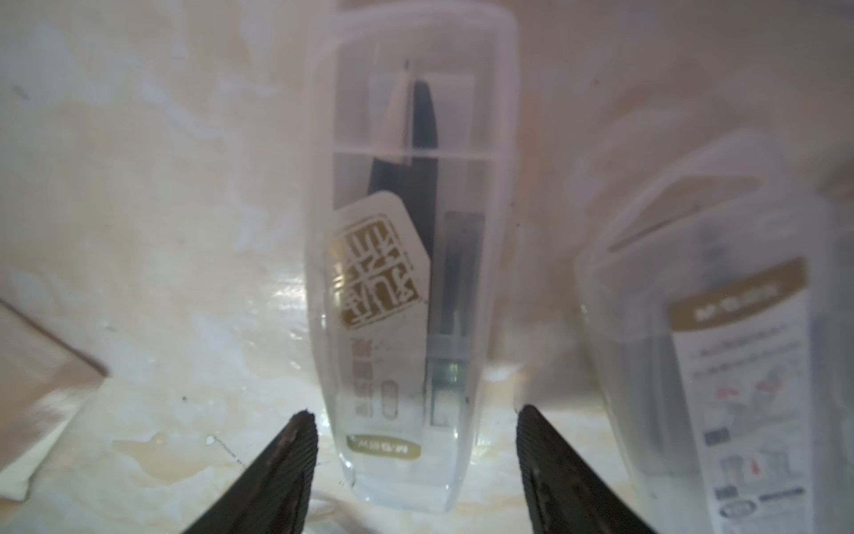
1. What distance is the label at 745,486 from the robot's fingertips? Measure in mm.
About 86 millimeters.
